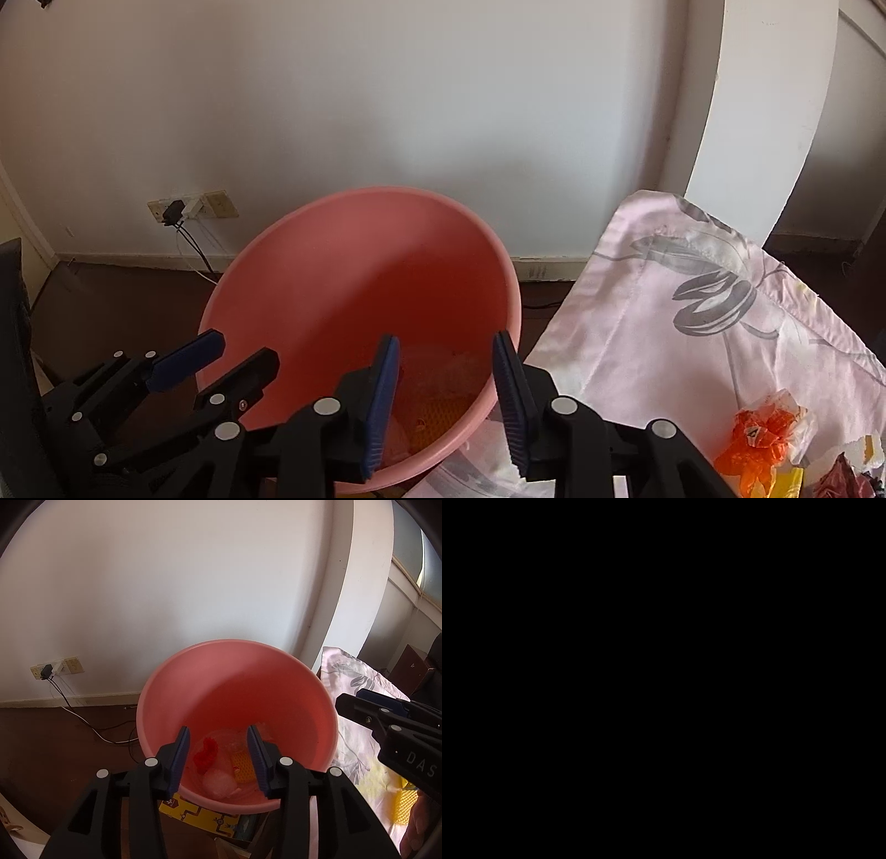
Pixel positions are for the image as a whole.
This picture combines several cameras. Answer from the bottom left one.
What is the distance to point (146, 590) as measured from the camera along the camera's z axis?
429 millimetres

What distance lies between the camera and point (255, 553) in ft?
1.27

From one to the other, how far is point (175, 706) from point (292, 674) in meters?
0.17

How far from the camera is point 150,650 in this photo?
1.963ft

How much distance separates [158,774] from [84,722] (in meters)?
0.93

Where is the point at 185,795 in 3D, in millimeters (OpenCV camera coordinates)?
(-26, 80, 106)

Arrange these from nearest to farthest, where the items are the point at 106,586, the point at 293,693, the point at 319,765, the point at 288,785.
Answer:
the point at 288,785
the point at 319,765
the point at 293,693
the point at 106,586

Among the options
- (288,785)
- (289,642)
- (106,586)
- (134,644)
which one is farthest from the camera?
(289,642)

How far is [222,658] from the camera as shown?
0.837 feet

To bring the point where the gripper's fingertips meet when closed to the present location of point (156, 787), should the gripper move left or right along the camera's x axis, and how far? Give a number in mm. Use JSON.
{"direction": "left", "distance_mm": 29}

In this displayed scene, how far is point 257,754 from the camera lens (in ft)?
0.30

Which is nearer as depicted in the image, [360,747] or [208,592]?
[360,747]

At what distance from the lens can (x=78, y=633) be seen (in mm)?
464

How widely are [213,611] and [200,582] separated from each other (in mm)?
111

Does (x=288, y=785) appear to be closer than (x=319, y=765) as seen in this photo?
Yes

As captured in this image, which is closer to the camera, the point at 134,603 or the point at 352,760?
the point at 352,760

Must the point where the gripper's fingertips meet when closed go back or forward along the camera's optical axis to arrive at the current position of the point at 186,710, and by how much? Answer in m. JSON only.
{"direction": "forward", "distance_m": 0.132}

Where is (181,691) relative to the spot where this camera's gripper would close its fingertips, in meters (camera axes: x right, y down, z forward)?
(-0.054, -0.028, 0.110)

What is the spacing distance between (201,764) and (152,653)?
1.556ft

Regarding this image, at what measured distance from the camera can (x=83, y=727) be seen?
0.66 metres

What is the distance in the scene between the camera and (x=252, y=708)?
12.28 inches

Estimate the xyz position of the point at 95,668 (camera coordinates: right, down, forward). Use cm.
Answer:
(-54.8, -8.0, 60.2)

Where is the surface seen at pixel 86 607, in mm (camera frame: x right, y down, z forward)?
(-466, -277, 406)

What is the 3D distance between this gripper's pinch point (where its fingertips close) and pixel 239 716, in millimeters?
202

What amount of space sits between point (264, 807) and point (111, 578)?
24.64 inches

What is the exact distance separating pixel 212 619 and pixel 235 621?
0.08 m

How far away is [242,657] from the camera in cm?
25.7
